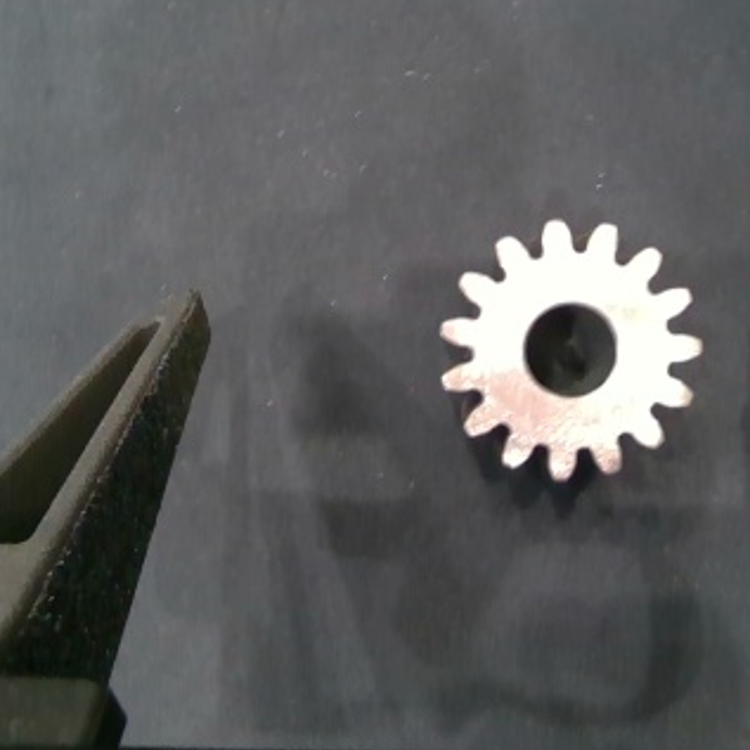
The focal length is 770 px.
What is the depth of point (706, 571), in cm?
15.2
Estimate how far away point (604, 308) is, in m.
0.127
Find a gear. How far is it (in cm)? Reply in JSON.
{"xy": [559, 419], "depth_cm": 12.7}
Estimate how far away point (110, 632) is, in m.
0.089
